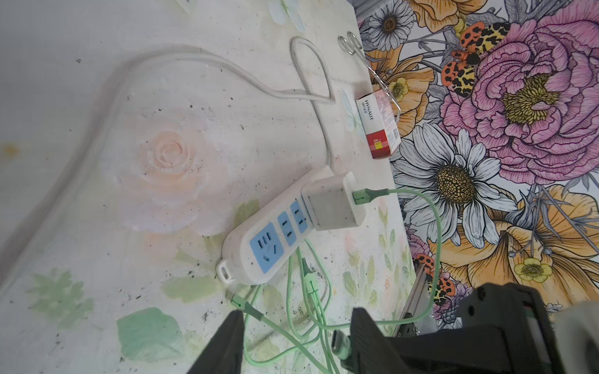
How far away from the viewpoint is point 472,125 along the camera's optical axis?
61.3cm

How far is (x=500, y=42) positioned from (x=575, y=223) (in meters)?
0.41

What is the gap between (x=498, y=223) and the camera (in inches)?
24.18

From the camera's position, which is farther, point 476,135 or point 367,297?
point 476,135

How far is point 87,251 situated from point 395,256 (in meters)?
0.57

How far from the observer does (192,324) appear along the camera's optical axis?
0.639ft

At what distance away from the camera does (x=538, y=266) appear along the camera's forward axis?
57.9cm

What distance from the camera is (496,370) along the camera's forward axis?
11.7 cm

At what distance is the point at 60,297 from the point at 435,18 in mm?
829

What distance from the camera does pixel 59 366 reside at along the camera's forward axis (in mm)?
137

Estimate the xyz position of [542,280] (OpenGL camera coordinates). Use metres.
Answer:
(0.585, -0.212, -0.577)

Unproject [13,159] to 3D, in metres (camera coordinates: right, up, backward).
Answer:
(-0.162, 0.014, -0.137)

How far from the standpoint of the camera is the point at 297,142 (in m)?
0.35

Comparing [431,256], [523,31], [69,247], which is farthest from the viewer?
[431,256]

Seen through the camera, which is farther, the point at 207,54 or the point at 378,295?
the point at 378,295

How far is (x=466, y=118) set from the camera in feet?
2.03

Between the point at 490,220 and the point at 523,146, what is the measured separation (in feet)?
0.60

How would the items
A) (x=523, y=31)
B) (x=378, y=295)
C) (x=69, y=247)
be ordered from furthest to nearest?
(x=523, y=31) > (x=378, y=295) > (x=69, y=247)

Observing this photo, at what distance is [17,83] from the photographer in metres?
0.14

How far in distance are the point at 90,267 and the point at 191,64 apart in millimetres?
183

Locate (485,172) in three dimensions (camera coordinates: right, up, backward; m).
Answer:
(0.475, 0.034, -0.613)

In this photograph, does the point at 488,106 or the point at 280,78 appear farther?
the point at 488,106

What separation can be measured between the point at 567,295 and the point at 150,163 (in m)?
0.86
